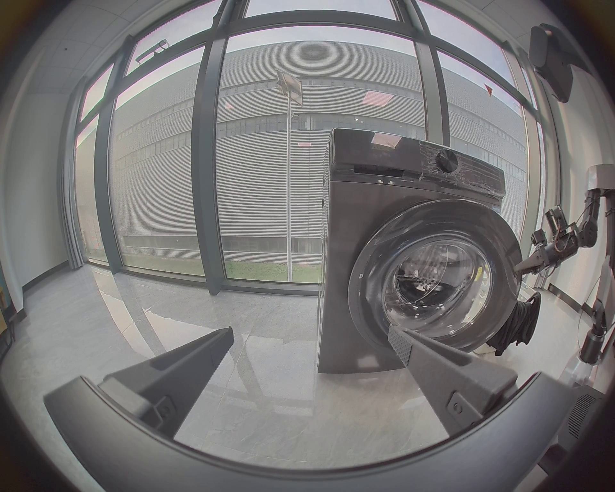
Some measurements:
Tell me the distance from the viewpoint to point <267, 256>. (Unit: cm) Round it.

113 cm.

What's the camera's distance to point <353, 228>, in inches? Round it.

15 in.

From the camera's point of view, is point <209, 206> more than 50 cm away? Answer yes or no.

Yes.

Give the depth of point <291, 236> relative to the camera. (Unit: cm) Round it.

108 cm.

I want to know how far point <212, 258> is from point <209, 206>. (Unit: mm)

353 mm.

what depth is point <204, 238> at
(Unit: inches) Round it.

37 in.

